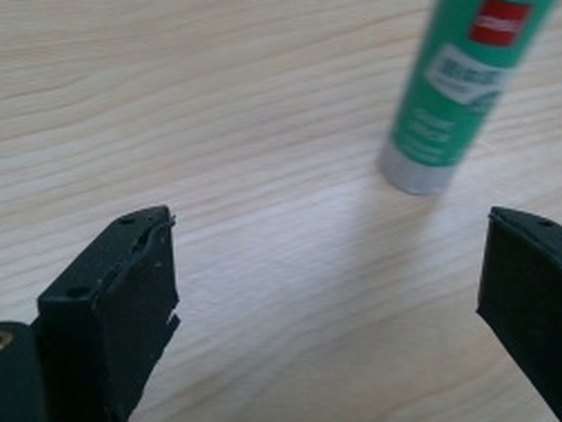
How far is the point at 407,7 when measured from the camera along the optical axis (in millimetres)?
210

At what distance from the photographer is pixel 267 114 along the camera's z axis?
0.170 meters

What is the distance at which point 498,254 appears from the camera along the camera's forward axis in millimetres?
88

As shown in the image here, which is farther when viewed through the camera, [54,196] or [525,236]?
[54,196]

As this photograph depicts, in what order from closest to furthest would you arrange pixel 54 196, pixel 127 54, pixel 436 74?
pixel 436 74, pixel 54 196, pixel 127 54

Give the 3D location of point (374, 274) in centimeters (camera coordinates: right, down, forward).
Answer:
(2.7, 1.8, 13.9)

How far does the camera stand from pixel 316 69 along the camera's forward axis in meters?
0.184

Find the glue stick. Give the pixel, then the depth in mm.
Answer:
(460, 72), 116 mm

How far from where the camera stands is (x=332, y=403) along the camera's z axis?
4.68 inches

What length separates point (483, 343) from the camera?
0.130 metres

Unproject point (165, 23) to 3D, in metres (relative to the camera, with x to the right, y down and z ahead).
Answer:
(-0.046, -0.075, 0.192)

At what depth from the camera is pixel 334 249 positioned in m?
0.142

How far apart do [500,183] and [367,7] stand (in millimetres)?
99

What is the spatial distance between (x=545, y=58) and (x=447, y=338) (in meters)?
0.135

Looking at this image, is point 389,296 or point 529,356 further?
point 389,296

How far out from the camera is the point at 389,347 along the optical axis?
127 millimetres

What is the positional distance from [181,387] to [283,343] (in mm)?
28

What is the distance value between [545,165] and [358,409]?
10.8 cm
